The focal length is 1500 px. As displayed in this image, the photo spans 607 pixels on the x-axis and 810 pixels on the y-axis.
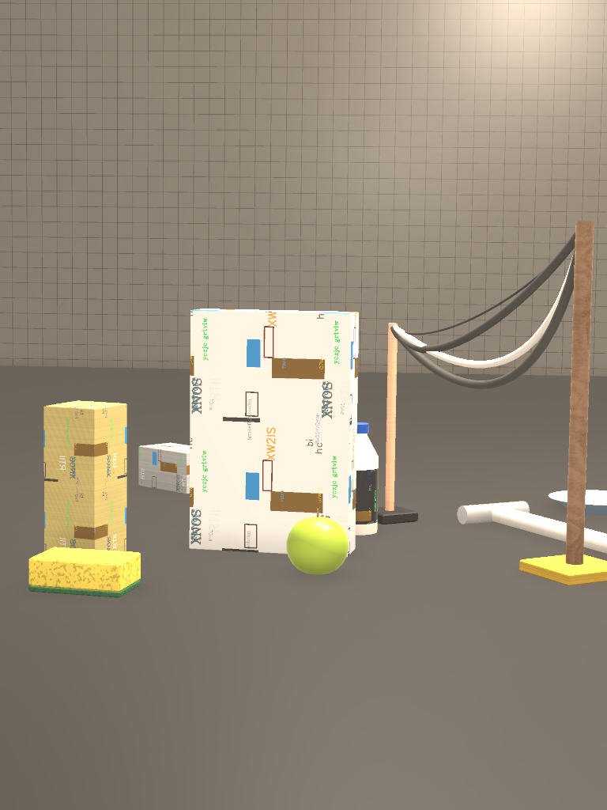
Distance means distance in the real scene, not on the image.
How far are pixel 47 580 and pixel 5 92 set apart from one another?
3.598 m

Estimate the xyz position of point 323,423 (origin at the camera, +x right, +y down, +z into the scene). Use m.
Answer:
(0.026, 0.024, 1.925)

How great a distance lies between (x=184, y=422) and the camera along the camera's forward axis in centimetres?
345.1

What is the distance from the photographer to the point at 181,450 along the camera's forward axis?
2.453 metres

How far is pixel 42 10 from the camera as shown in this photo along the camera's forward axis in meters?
4.979

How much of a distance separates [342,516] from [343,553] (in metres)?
0.126

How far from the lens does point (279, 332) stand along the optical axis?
1.926m

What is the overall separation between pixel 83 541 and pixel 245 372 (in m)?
0.318

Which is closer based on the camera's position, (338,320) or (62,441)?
(62,441)

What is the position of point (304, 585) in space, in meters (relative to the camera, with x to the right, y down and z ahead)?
(0.001, 0.213, 1.767)

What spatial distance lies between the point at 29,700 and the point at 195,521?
0.685m

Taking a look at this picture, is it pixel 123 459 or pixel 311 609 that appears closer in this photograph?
pixel 311 609

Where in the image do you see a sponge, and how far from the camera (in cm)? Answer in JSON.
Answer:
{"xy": [84, 572], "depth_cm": 170.0}

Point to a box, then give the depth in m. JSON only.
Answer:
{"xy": [85, 475], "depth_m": 1.773}

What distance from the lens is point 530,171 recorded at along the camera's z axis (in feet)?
16.125

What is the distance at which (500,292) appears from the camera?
4.960 meters

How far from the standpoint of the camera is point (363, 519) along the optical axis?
2.089 m

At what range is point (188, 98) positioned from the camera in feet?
16.313
